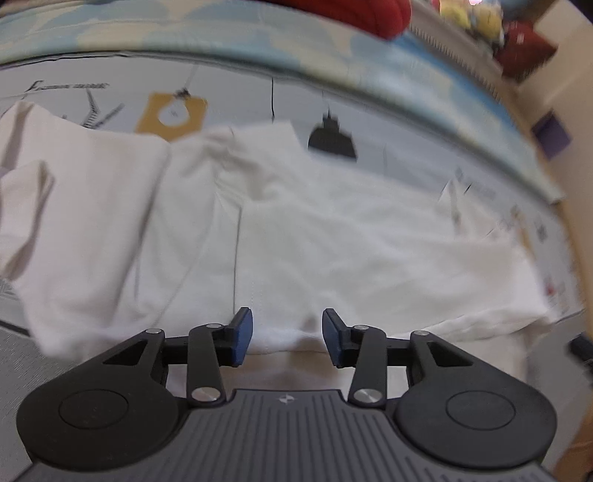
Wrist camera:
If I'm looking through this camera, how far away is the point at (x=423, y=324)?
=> That's 21.4 cm.
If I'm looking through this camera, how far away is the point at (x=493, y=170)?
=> That's 43.1 cm.
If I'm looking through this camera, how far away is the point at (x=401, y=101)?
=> That's 35.9 cm.
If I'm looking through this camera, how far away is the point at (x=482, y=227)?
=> That's 31.0 cm.
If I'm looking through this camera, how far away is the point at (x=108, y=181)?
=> That's 17.0 cm.
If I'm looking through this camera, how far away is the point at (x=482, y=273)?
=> That's 26.5 cm.
